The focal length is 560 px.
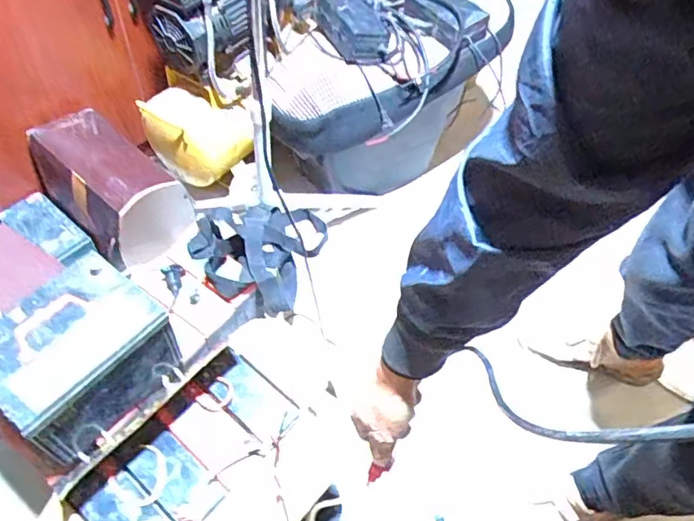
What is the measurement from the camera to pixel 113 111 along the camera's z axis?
1184mm

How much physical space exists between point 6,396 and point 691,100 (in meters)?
0.769

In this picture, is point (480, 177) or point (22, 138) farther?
point (22, 138)

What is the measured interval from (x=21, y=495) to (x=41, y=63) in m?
0.755

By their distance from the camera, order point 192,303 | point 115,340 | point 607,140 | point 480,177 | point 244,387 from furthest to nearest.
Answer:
1. point 192,303
2. point 244,387
3. point 115,340
4. point 480,177
5. point 607,140

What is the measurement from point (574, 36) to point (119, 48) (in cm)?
105.1

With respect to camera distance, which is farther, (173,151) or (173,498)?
(173,151)

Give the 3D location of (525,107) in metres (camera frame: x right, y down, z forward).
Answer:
(0.101, -0.087, 0.315)

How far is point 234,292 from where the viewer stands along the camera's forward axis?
981 mm

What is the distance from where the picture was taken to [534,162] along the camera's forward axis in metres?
0.321

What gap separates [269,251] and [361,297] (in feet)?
1.287

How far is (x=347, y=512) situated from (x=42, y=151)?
84.7 centimetres

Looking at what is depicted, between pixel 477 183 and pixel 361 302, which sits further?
pixel 361 302

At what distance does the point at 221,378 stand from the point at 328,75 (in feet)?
1.992

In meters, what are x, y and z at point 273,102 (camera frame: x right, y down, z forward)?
(-0.140, -0.302, 1.059)

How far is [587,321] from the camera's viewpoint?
104.7cm

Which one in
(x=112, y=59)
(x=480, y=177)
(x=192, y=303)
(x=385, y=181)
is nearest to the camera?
(x=480, y=177)

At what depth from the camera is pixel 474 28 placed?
43.82 inches

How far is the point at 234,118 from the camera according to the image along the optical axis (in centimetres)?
117.5

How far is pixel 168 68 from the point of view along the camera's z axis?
1.088 m

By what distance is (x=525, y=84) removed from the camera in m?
0.315

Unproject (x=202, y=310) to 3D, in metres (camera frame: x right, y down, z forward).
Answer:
(-0.254, 0.088, 0.979)

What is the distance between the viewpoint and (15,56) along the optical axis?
0.989 m
